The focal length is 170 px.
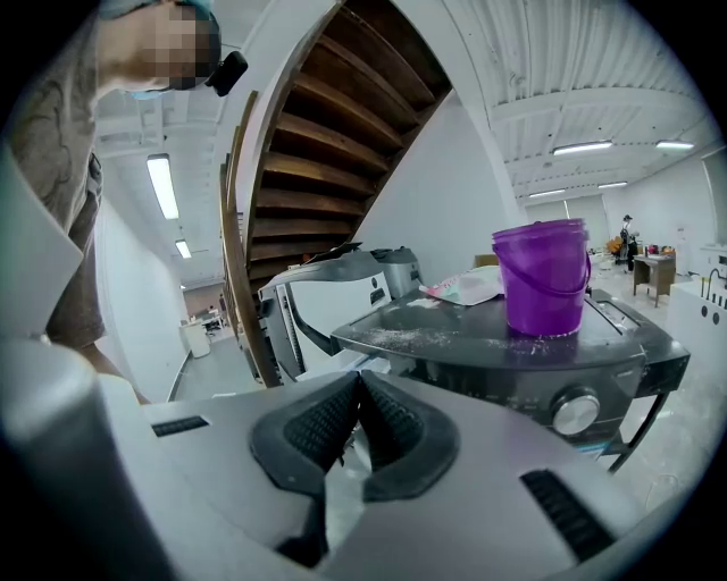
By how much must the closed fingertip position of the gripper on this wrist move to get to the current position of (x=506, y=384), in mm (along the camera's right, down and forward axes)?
(180, 64, 50)

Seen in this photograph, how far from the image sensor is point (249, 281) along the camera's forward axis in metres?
1.574

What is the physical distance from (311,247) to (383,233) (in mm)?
822

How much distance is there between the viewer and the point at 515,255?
0.664 feet

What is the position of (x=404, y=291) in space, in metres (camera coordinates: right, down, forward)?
(0.311, 0.022, 1.277)

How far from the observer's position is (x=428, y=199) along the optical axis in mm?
1392

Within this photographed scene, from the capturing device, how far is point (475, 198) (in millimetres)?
1170

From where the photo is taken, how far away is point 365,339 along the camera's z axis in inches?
13.76

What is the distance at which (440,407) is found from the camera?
6.1 cm

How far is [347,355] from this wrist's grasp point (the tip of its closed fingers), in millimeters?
277

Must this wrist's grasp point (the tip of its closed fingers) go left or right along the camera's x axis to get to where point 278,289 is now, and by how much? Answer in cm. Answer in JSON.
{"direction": "left", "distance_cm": 40.2}

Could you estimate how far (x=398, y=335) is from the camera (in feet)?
1.105

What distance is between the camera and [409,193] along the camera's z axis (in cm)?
149.1

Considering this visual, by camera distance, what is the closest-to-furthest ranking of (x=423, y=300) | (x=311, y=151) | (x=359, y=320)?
(x=359, y=320), (x=423, y=300), (x=311, y=151)

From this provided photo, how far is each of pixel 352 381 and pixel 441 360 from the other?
175 millimetres

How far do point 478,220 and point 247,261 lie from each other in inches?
80.80

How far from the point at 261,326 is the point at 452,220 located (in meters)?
2.013

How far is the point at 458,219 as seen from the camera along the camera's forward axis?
1.289 meters

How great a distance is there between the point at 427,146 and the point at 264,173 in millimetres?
1404

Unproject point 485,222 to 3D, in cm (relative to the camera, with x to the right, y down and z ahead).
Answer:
(99.4, -53.5, 117.6)

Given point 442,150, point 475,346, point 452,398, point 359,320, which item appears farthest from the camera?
point 442,150

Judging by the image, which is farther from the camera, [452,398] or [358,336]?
[358,336]

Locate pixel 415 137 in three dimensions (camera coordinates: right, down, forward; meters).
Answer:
(0.485, -1.431, 1.276)

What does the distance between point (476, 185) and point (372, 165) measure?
0.933m

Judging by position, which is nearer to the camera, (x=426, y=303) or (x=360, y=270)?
(x=426, y=303)

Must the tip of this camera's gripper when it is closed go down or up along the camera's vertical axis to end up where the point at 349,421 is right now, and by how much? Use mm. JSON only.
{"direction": "down", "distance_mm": 28}
